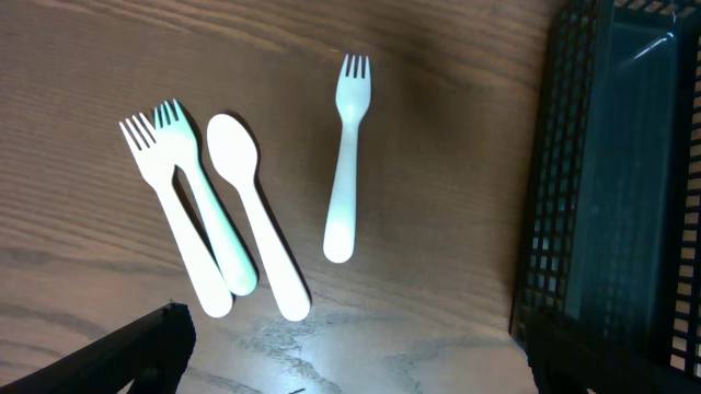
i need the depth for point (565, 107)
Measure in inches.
approximately 9.1in

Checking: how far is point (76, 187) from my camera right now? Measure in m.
approximately 0.268m

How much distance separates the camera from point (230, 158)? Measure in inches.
approximately 10.4in

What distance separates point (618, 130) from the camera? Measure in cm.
approximately 27.3cm

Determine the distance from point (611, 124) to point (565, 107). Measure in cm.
approximately 7.5cm

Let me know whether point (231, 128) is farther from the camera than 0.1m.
yes

